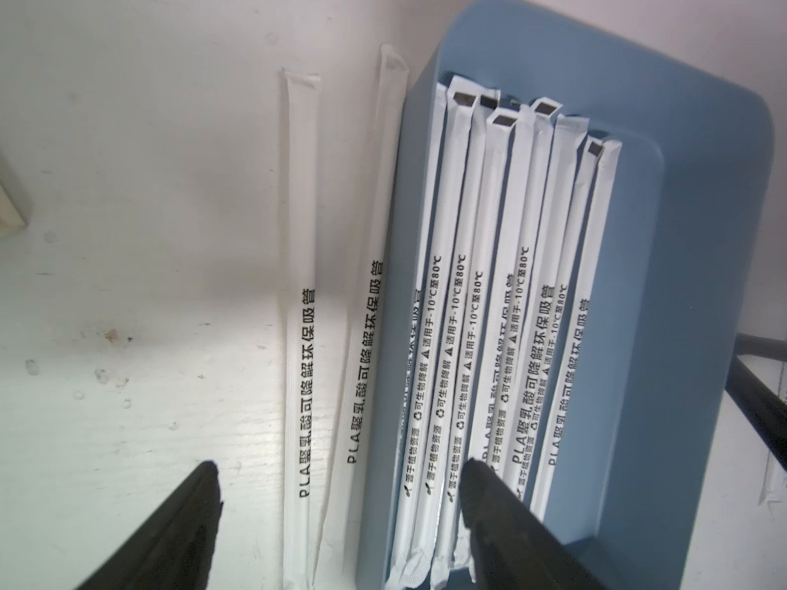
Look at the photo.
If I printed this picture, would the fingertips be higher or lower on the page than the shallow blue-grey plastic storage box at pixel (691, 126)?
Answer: lower
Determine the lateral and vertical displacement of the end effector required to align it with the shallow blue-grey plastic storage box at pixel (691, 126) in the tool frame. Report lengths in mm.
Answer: right 177 and up 82
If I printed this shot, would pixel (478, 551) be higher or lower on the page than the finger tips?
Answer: lower
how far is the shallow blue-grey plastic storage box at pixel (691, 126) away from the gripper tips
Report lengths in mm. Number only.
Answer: 232
